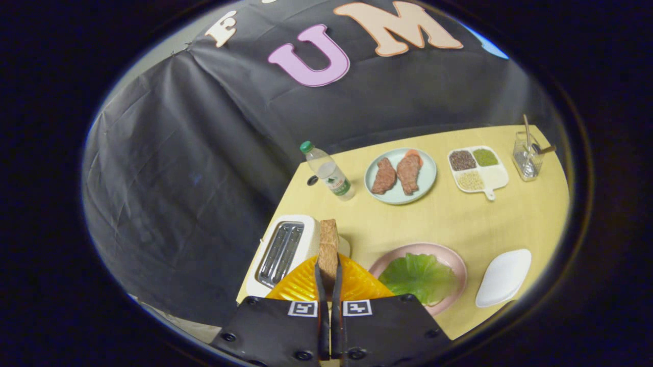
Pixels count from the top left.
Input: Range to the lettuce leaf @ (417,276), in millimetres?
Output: 234 millimetres.
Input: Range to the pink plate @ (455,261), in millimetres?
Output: 210 millimetres.
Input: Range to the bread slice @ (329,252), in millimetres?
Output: 122 millimetres.
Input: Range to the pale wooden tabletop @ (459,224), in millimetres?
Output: 263 millimetres.
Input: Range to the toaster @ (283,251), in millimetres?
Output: 273 millimetres.
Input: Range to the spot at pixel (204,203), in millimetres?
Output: 590 millimetres.
